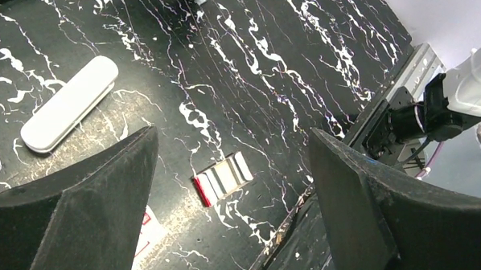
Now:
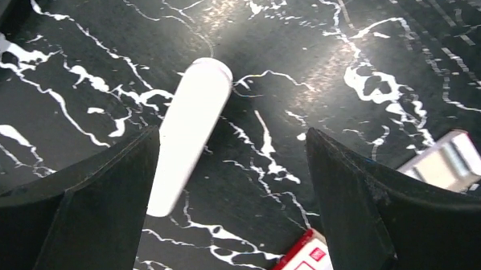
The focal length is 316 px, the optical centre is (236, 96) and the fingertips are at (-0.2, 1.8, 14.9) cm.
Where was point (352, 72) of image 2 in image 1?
[183, 106]
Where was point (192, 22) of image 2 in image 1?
[97, 51]
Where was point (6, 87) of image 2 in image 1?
out of view
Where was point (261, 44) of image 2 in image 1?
[135, 76]
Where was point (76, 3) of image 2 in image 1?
[25, 16]
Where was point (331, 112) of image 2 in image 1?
[168, 125]
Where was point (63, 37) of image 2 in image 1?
[5, 30]
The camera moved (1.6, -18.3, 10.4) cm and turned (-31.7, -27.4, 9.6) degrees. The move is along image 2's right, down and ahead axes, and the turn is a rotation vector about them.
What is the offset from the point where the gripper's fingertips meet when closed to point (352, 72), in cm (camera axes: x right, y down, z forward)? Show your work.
In image 1: (183, 106)
Lens distortion: small
Corrected for the turn = (183, 106) rotated by (31.7, 27.4, -9.6) degrees = (331, -96)
Parallax in y = -96 − 72 = -168 px
Pixels from centre = -96 − 96 = -192 px
Depth = (focal length × move down − pixels from centre × move ahead) / parallax = (316 × (-18.3) − (-192) × 10.4) / (-168) = (-5782.8 − (-1996.8)) / (-168) = -3786 / (-168) = 22.5 cm
Right of the camera = (x − centre x) × depth / focal length = (352 − 236) × 22.5 / 316 = 8.3 cm
Down from the camera = (y − centre y) × depth / focal length = (72 − 96) × 22.5 / 316 = -1.7 cm
From the fingertips = (right, down, depth) − fingertips = (8.3, -1.7, 22.5) − (-0.2, 1.8, 14.9) = (8.5, -3.5, 7.6) cm
Between the fingers? no
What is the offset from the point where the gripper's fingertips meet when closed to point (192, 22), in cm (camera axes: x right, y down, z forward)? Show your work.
In image 1: (97, 51)
Lens distortion: small
Corrected for the turn = (97, 51) rotated by (31.7, 27.4, -9.6) degrees = (223, -135)
Parallax in y = -135 − 22 = -157 px
Pixels from centre = -135 − 96 = -231 px
Depth = (focal length × move down − pixels from centre × move ahead) / parallax = (316 × (-18.3) − (-231) × 10.4) / (-157) = (-5782.8 − (-2402.4)) / (-157) = -3380.4 / (-157) = 21.5 cm
Right of the camera = (x − centre x) × depth / focal length = (192 − 236) × 21.5 / 316 = -3.0 cm
Down from the camera = (y − centre y) × depth / focal length = (22 − 96) × 21.5 / 316 = -5.0 cm
From the fingertips = (right, down, depth) − fingertips = (-3.0, -5.0, 21.5) − (-0.2, 1.8, 14.9) = (-2.8, -6.8, 6.6) cm
Between the fingers? no
